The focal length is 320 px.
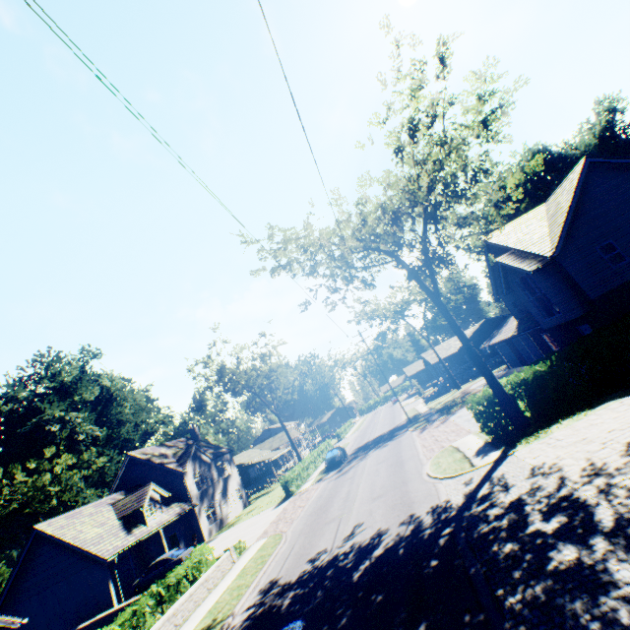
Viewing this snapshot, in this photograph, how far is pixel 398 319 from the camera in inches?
1951

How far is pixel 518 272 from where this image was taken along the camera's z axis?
2222 cm

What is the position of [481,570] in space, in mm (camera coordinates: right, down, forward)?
(3935, 6025, 7430)

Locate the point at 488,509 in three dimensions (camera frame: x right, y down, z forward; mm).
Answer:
(5373, 6013, 9742)

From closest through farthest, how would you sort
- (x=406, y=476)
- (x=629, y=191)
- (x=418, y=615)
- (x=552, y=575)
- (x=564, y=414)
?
(x=552, y=575) < (x=418, y=615) < (x=564, y=414) < (x=406, y=476) < (x=629, y=191)

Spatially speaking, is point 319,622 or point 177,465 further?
point 177,465

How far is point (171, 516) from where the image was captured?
2844cm

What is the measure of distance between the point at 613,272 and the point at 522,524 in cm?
1818

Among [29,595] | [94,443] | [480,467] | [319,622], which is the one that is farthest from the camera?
[94,443]

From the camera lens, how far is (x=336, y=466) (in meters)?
32.2

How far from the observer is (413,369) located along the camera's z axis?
78188 millimetres

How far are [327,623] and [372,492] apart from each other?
9850 mm

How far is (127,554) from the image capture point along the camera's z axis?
2584 cm

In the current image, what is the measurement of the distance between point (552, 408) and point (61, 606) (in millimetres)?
34032

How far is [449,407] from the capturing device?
32.6 m

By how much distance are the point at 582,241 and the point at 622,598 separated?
20.6m

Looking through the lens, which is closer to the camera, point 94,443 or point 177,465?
point 177,465

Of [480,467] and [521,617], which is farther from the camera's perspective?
[480,467]

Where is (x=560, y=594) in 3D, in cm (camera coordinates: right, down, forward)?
(450, 511, 577)

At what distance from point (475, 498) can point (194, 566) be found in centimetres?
1468

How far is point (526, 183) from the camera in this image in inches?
1913

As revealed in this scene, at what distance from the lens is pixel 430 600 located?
7.35 metres

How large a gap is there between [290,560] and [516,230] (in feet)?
85.7
